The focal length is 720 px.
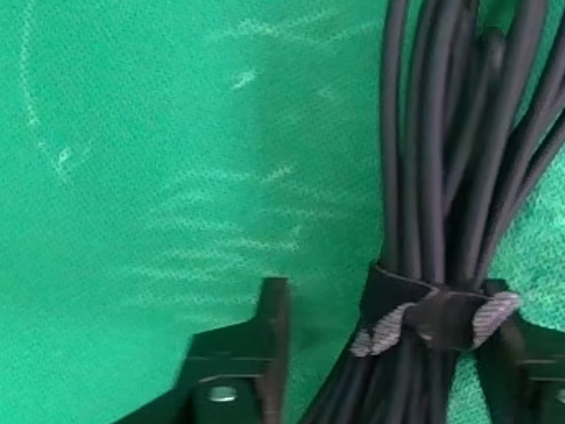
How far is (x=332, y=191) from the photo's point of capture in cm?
16.8

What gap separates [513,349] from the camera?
0.130 meters

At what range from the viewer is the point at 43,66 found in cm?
17.6

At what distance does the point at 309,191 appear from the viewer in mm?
169

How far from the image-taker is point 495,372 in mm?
139

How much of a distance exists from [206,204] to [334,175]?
3.1 cm

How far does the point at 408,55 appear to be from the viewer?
15.8 centimetres

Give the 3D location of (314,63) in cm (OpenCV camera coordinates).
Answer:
(0.8, -3.3, 16.5)

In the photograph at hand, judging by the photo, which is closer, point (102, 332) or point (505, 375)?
point (505, 375)

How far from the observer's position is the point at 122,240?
0.178 metres

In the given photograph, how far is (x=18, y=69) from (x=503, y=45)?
111 millimetres

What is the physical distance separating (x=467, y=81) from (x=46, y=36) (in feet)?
0.318

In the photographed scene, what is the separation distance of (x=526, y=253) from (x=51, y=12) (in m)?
0.123

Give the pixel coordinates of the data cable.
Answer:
(470, 130)

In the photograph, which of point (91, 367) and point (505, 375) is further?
point (91, 367)

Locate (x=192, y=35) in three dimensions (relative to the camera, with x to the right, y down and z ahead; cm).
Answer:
(-2.0, -4.0, 16.9)

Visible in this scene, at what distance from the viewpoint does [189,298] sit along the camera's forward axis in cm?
17.7
